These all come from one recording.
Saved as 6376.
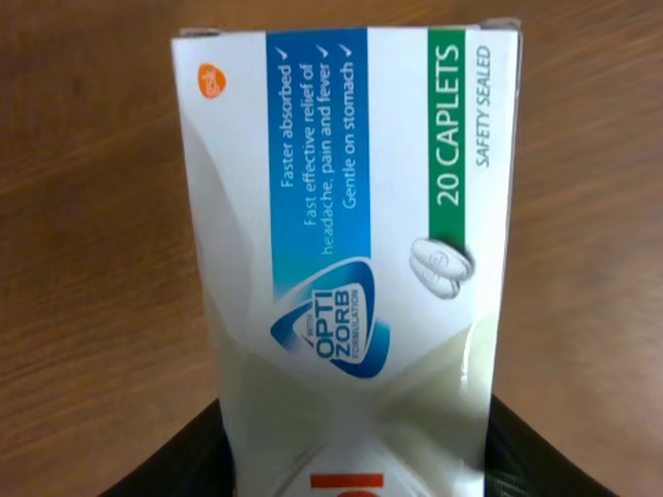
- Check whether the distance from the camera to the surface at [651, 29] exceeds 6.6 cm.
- Yes.
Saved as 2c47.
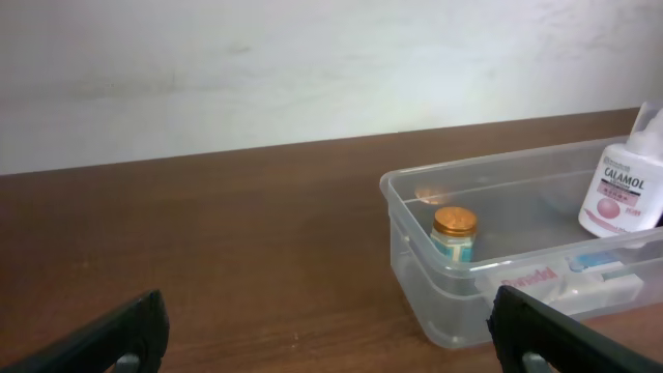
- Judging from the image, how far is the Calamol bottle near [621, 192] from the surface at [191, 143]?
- 60 cm.
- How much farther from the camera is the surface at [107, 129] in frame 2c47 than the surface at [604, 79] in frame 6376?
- 39 cm.
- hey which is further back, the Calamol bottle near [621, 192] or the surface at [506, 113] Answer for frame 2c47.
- The surface at [506, 113].
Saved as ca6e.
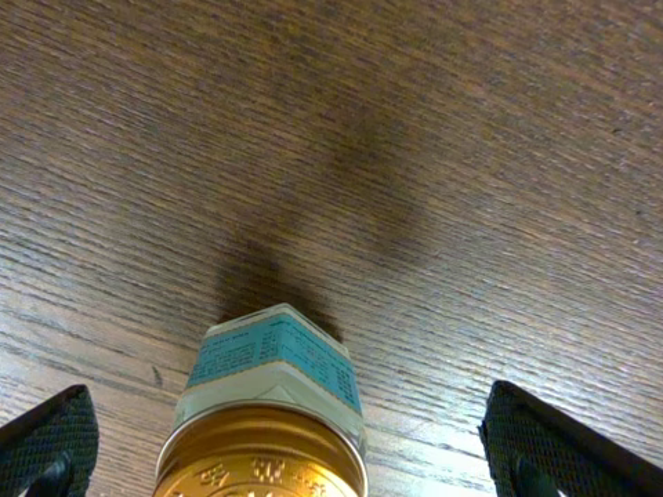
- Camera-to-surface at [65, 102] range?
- 10 cm.
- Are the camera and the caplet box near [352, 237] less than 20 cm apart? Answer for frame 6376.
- Yes.
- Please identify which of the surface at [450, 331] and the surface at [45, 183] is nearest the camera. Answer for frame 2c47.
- The surface at [450, 331].
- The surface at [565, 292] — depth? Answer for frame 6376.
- 18 cm.
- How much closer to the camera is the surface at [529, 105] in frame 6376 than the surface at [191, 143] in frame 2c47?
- 42 cm.
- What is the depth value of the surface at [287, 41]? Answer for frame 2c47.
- 53 cm.
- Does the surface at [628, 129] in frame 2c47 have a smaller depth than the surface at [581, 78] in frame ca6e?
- No.
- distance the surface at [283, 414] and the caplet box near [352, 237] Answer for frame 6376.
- 3 cm.
